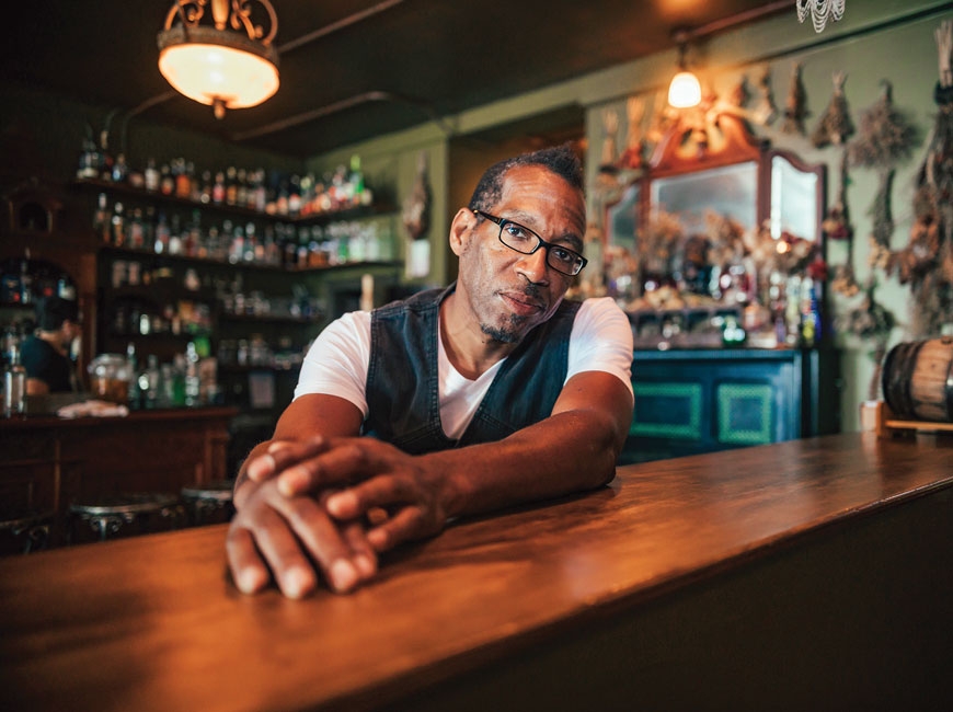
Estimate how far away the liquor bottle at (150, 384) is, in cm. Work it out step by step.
Edge pixels: (150, 354), (147, 408)
Real span ≈ 30.8 cm
Apparent span = √((150 - 147)² + (408 - 354)²) = 54 px
Focal length ≈ 700 px
Depth = focal length × real span / apparent span = 700 × 30.8 / 54 = 399.3 cm
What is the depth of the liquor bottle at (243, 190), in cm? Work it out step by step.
Edge pixels: (242, 168), (242, 207)
Real span ≈ 36.7 cm
Apparent span = 207 - 168 = 39 px
Depth = focal length × real span / apparent span = 700 × 36.7 / 39 = 658.7 cm
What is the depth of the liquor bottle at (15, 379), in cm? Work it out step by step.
Edge pixels: (15, 336), (13, 416)
Real span ≈ 35.1 cm
Apparent span = √((15 - 13)² + (416 - 336)²) = 80 px
Depth = focal length × real span / apparent span = 700 × 35.1 / 80 = 307.1 cm
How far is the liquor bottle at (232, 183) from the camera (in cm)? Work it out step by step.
Edge pixels: (232, 166), (231, 205)
Real span ≈ 37.1 cm
Apparent span = √((232 - 231)² + (205 - 166)²) = 39 px
Depth = focal length × real span / apparent span = 700 × 37.1 / 39 = 665.9 cm
